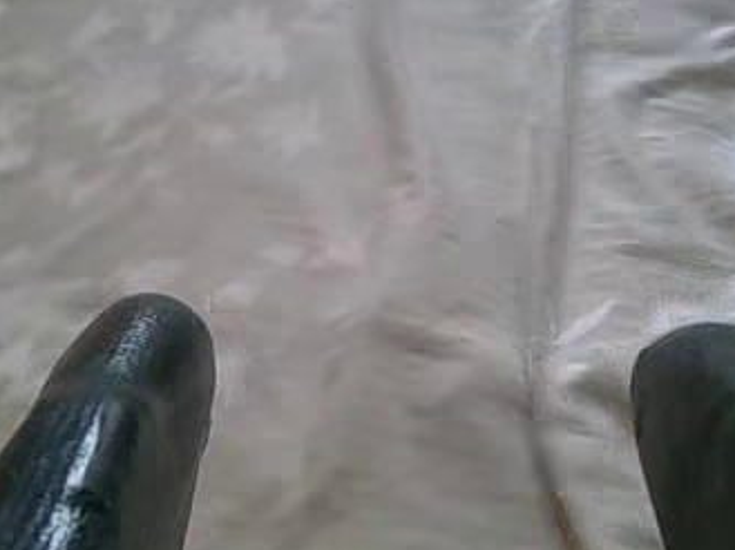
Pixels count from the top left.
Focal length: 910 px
From the viewpoint of this photo, the point at (414, 486) is 17.6 in away.
The distance from the camera to the point at (704, 276) comes out to 21.9 in.
The camera is separated from the point at (631, 177) by 24.4 in.
The point at (10, 175) and the point at (347, 490) differ in depth, and the closer of them is the point at (347, 490).
The depth of the point at (358, 229) exceeds that of the point at (121, 437) by 19.8 in.
A string stretched from the point at (358, 229) to the point at (631, 177) would measure 7.7 in.
